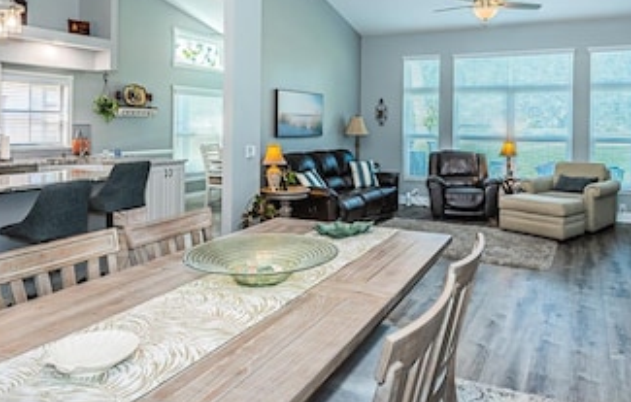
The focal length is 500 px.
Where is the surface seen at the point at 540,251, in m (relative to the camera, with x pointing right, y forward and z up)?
(2.37, 5.18, -0.50)

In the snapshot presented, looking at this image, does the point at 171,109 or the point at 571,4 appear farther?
the point at 171,109

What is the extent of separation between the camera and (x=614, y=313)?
3.57m

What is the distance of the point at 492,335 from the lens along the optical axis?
3.28 m

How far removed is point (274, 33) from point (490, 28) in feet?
11.5

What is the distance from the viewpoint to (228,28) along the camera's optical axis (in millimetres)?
4364

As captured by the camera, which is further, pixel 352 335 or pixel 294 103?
pixel 294 103

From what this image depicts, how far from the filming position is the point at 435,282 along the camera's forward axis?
4.34 m

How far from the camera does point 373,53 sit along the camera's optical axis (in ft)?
27.6

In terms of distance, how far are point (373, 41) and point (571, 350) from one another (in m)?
6.49

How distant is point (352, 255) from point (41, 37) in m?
5.23

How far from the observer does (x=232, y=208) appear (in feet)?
15.4

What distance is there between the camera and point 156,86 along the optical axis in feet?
24.7

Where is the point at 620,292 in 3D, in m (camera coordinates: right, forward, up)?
(2.48, 4.00, -0.72)

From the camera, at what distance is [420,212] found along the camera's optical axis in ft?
24.8

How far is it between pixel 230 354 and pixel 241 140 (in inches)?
139

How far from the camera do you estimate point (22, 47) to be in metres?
5.78

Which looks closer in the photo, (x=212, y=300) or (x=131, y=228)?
(x=212, y=300)

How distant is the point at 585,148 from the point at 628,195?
0.85 m

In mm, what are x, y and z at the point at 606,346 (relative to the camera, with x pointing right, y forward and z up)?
(1786, 3068, -868)

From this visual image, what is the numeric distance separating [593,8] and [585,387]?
569cm

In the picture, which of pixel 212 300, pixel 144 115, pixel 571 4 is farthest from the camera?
pixel 144 115

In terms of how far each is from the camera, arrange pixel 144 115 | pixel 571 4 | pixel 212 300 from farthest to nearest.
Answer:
pixel 144 115, pixel 571 4, pixel 212 300
